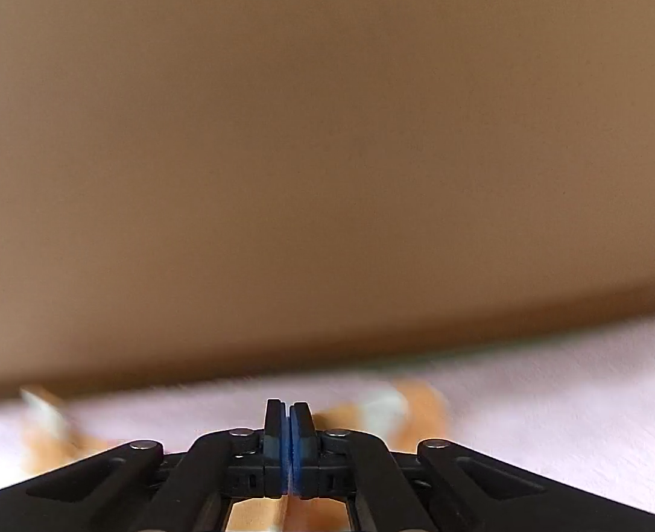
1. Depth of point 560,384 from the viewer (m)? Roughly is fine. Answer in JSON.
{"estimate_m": 0.15}
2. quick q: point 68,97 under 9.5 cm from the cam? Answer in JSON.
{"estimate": false}
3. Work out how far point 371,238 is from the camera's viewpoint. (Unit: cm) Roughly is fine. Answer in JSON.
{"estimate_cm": 16}
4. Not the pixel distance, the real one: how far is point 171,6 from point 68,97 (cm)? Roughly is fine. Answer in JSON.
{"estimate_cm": 5}
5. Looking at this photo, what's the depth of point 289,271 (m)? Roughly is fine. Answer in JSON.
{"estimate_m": 0.17}
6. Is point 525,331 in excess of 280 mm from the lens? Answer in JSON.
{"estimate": false}
